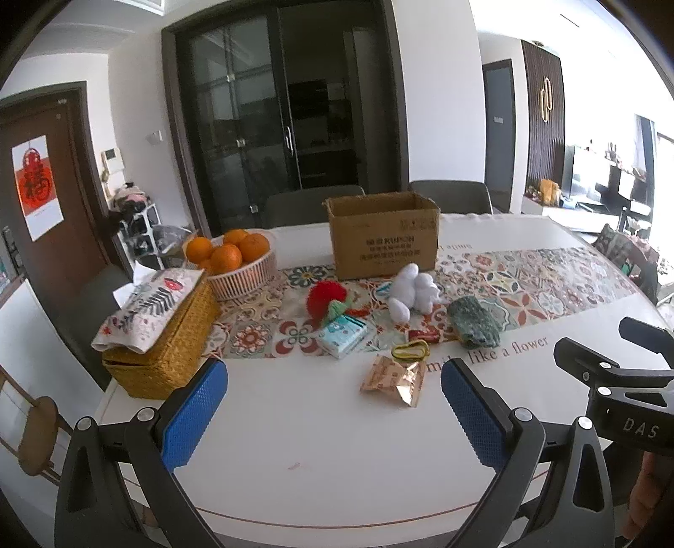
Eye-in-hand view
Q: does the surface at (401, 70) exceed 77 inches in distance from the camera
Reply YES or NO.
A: NO
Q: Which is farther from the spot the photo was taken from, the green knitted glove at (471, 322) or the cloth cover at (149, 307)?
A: the green knitted glove
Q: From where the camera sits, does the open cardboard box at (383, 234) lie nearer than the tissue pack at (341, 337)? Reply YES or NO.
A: NO
